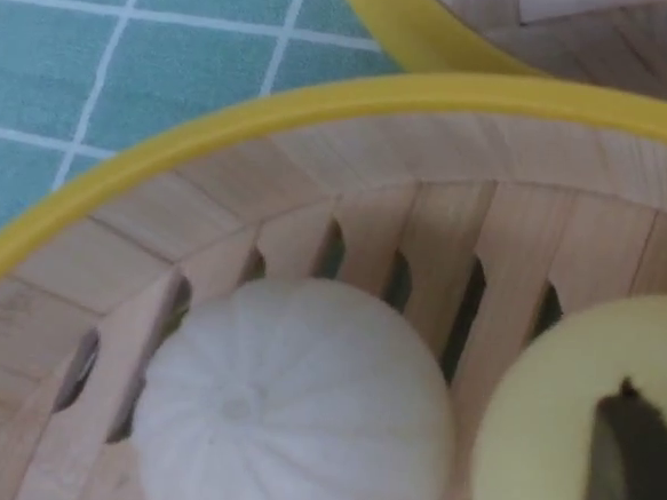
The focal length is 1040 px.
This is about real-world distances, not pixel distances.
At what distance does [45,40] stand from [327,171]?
0.141 meters

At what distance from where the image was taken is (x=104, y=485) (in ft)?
0.652

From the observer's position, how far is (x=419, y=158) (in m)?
0.180

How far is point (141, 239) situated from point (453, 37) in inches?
2.87

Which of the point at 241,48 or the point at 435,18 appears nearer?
the point at 435,18

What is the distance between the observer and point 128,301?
7.94 inches

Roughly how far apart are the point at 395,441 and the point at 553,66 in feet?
0.267

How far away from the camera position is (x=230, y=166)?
6.91 inches

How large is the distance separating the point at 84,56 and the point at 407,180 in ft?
0.426

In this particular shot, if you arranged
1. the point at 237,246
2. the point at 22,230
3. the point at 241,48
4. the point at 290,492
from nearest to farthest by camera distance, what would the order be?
1. the point at 290,492
2. the point at 22,230
3. the point at 237,246
4. the point at 241,48

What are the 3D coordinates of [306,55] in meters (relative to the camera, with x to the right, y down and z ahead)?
(-0.007, -0.048, 0.253)

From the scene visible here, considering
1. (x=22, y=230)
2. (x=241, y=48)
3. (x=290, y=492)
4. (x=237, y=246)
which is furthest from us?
(x=241, y=48)

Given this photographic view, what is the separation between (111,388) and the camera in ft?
0.664

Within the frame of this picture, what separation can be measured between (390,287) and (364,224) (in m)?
0.013

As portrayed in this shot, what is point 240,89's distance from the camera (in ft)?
0.846

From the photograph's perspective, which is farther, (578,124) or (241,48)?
(241,48)

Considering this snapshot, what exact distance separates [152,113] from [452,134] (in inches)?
4.63

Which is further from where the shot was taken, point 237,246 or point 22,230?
point 237,246

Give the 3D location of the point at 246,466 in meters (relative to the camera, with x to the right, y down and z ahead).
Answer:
(-0.013, 0.032, 0.155)

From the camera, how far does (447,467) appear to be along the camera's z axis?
16.7 cm

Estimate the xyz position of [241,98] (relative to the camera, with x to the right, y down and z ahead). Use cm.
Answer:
(-2.3, -3.8, 25.7)

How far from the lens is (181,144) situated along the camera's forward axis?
170 millimetres

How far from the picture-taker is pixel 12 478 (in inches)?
7.95
